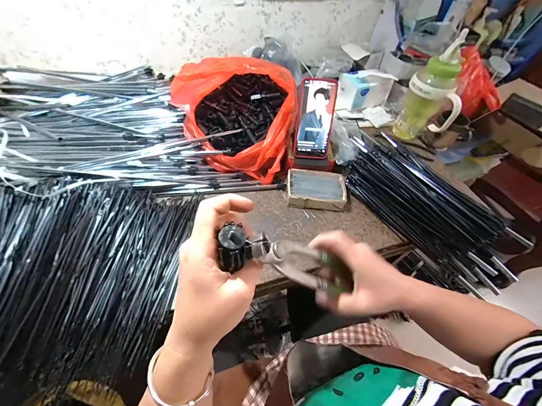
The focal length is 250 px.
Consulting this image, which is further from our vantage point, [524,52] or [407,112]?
[524,52]

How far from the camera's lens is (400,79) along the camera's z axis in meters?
0.775

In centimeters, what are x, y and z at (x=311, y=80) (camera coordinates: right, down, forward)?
(8.5, -25.5, 51.2)

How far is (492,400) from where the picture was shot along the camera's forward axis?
0.203 metres

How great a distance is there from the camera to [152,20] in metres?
0.640

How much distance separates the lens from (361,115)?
0.792 meters

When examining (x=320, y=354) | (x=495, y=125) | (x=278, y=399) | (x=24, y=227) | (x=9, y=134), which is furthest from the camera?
(x=495, y=125)

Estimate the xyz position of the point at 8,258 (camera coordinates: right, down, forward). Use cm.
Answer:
(-39.2, 8.3, 36.8)

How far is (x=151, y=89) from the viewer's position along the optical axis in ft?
2.141

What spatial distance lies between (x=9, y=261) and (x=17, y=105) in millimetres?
418

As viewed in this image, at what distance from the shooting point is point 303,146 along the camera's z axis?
1.843 ft

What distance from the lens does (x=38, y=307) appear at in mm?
351

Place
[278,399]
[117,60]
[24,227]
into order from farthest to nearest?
[117,60] → [24,227] → [278,399]

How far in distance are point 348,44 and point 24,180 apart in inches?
36.83

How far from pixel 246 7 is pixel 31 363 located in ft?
2.855

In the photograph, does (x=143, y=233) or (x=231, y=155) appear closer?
(x=143, y=233)

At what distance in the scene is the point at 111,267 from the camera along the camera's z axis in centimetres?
40.6

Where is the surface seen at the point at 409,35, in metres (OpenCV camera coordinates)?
(0.451, -0.545, 0.804)

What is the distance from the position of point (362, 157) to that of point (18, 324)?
683mm

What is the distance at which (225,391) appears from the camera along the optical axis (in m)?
0.461

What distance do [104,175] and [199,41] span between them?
47.8 centimetres

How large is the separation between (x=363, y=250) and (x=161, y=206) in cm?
38.9

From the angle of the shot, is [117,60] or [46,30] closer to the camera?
[46,30]
